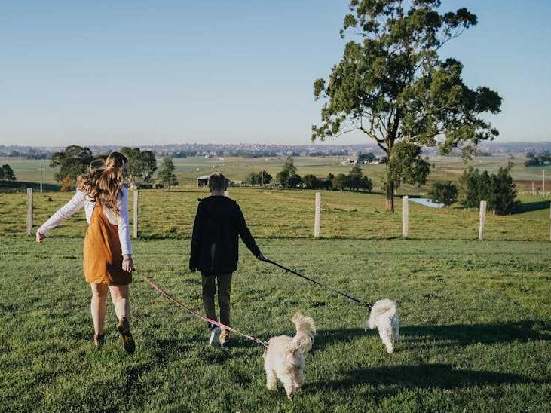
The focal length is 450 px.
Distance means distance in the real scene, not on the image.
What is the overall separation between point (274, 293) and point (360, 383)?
390 centimetres

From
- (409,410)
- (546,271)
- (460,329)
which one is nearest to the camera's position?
(409,410)

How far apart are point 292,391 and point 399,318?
3.43 metres

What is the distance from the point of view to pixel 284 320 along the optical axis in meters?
6.74

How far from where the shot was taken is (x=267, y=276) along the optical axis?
33.6ft

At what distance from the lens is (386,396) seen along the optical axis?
445 centimetres

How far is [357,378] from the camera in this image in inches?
190

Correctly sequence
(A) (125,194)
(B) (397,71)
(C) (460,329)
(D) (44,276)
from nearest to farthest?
(A) (125,194) < (C) (460,329) < (D) (44,276) < (B) (397,71)

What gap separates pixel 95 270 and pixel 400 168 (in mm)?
27932

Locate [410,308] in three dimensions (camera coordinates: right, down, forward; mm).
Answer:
(2336, 1769, 7720)

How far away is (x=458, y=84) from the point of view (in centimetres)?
3018

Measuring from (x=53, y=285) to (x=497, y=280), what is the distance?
31.2 ft

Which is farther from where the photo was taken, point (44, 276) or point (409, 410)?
point (44, 276)

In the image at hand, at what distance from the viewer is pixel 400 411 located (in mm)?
4140

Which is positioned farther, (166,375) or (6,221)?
(6,221)

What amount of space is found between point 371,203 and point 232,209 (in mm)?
50761

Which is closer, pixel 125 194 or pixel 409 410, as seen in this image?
pixel 409 410

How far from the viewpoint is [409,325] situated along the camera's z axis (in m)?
6.76

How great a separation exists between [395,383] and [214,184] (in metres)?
2.99

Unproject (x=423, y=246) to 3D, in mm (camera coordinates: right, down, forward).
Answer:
(5797, 1584, 17500)

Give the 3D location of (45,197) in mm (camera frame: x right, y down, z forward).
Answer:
(-19351, -791, 37370)

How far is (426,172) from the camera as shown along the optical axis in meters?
31.2

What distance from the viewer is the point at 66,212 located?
16.9 feet
